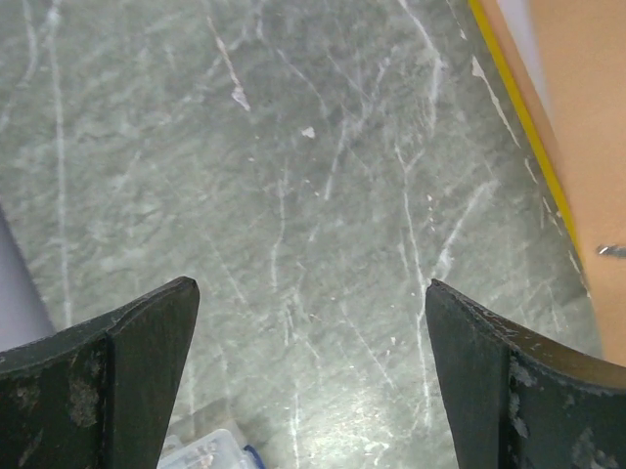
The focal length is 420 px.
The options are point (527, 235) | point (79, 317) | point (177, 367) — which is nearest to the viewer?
point (177, 367)

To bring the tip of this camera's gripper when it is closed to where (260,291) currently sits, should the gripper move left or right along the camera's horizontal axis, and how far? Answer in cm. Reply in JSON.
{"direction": "left", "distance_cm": 5.1}

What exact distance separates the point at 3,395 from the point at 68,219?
433 mm

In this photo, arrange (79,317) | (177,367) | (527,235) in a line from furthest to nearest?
(79,317), (527,235), (177,367)

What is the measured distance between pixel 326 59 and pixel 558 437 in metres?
0.416

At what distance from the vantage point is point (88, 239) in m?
0.438

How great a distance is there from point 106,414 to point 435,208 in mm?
368

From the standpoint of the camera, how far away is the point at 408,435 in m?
0.411

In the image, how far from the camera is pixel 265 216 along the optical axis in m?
0.425

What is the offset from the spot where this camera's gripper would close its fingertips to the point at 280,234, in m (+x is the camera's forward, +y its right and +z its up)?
(0.274, -0.031, 0.018)

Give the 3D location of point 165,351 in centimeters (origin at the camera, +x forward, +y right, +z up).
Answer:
(12.2, -4.2, -3.4)

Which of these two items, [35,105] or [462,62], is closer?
[462,62]

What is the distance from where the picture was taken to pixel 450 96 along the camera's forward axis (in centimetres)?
41.3

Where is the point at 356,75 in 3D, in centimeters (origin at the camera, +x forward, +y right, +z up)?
(42.1, 4.4, 15.9)

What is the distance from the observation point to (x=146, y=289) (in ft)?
1.421

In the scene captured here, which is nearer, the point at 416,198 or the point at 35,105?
the point at 416,198

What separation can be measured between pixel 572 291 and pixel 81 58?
54.9 centimetres

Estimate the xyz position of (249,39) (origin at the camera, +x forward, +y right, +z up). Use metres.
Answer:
(0.429, -0.064, 0.198)

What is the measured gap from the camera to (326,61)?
0.423m

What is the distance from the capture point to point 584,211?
385 millimetres

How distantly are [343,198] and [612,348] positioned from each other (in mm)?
298

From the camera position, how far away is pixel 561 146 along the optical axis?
1.265 ft

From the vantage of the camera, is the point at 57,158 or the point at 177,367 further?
the point at 57,158

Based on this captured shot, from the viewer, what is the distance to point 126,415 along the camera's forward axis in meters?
0.099

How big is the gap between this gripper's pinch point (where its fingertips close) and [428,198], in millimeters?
293

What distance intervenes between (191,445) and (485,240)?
339mm

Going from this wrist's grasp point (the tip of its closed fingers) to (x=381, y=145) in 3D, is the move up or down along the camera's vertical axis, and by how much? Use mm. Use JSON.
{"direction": "up", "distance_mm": 107}
